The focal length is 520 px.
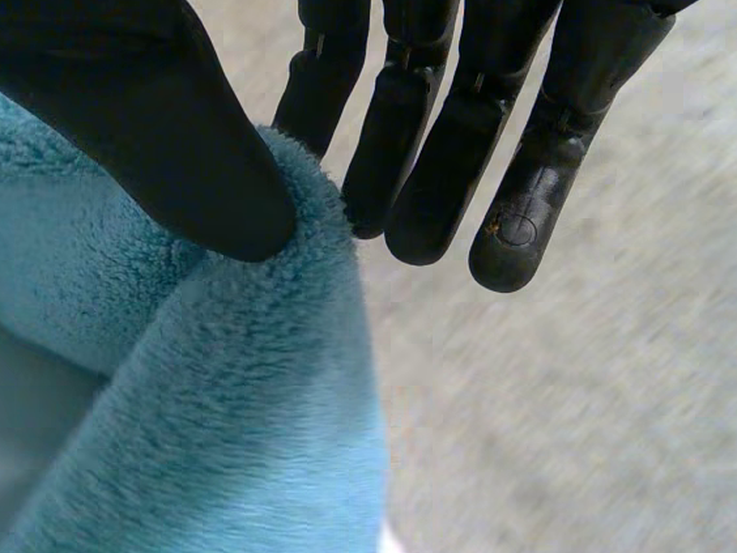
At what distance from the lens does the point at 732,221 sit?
0.56m

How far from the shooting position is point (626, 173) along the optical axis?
59.3 centimetres

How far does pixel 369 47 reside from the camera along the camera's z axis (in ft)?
2.21

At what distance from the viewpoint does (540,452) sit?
57.7 cm

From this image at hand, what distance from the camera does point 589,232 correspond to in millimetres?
594

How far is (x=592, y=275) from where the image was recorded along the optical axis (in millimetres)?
588

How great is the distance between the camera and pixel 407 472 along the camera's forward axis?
605 millimetres

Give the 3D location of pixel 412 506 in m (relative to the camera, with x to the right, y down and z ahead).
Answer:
(0.051, 0.268, 0.599)

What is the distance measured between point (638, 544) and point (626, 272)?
0.29 meters

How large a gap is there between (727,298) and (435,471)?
0.36 m

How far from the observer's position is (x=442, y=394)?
0.61m

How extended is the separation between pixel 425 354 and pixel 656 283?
0.27m

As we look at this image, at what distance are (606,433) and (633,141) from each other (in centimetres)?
32.7

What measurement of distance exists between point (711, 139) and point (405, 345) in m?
0.41

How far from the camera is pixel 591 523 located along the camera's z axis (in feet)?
1.83

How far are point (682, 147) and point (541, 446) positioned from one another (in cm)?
36.7

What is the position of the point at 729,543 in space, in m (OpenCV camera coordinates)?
(0.363, 0.269, 0.532)

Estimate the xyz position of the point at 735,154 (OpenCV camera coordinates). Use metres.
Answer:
(0.396, -0.132, 0.571)
